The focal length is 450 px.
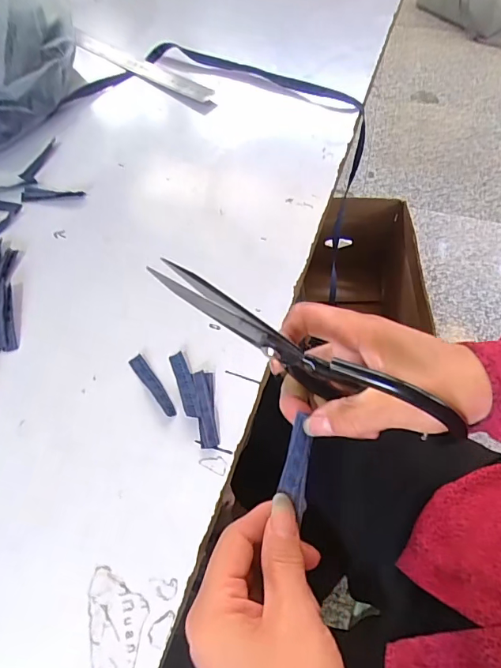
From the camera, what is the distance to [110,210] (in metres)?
0.42

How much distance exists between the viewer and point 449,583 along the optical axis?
15.51 inches

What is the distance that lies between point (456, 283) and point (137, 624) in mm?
1312

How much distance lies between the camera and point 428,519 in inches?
18.14

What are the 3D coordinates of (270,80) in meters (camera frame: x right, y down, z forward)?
(0.023, -0.295, 0.520)

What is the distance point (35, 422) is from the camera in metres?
0.31

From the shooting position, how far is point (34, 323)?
35.3 cm

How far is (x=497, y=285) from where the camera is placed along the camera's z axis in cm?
132.5

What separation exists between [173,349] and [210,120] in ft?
0.96

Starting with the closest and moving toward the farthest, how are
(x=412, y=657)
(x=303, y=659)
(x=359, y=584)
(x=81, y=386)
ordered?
(x=303, y=659)
(x=81, y=386)
(x=412, y=657)
(x=359, y=584)

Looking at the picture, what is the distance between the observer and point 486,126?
165.6 cm

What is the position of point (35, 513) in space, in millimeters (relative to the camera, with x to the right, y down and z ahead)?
(-136, 114, 283)

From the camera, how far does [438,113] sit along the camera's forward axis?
1.70 m

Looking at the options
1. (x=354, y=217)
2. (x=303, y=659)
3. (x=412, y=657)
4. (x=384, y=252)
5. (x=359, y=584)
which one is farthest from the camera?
(x=384, y=252)

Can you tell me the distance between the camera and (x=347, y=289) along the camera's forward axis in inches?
51.02

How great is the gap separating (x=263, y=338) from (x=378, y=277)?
3.687 ft

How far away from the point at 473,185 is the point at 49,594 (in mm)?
1664

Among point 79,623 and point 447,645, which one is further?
point 447,645

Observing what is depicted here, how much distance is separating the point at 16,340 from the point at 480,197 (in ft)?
5.13

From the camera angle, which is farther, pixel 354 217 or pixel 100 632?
pixel 354 217

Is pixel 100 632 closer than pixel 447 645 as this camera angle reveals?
Yes

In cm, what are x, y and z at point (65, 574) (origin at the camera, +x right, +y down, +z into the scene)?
(-11.1, 14.4, 26.8)

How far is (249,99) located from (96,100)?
17.4 centimetres
